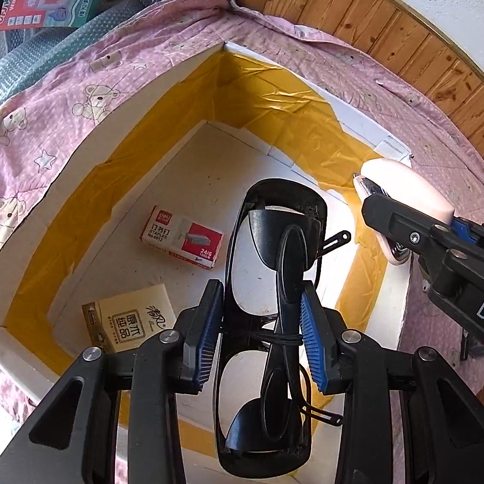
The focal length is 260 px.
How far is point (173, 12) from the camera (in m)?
0.379
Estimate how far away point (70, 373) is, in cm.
5.2
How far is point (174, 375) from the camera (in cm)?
6.4
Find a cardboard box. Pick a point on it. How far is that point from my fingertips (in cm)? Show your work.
Where the fingertips would meet: pixel (259, 286), depth ≈ 13.1 cm
Cardboard box: pixel (173, 233), depth ≈ 22.7 cm
Ahead = object depth − fingertip depth = 22.7 − 13.1 = 9.6 cm
Right of the fingertips ≈ -7.7 cm
Down from the fingertips ≈ -2.2 cm
Straight-line distance = √(ahead² + right² + down²) = √(9.6² + (-7.7)² + (-2.2)²) = 12.5 cm
